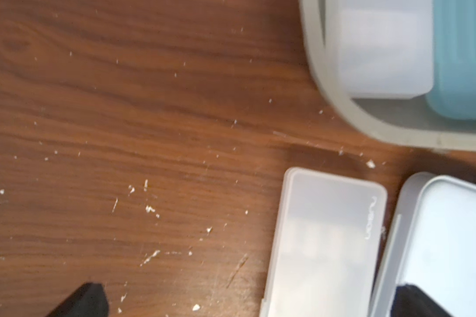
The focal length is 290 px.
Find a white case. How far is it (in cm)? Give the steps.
Location: (325, 248)
Edges: (270, 264), (373, 281)
Span in the image = sqrt((373 - 270)^2 + (281 - 264)^2) = 104 px
Real span: about 7.0 cm
Distance = focal length * real span / span in the image = 290 * 7.0 / 104 = 19.5 cm
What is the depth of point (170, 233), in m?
0.217
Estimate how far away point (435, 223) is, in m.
0.198
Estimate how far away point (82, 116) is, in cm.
21.6
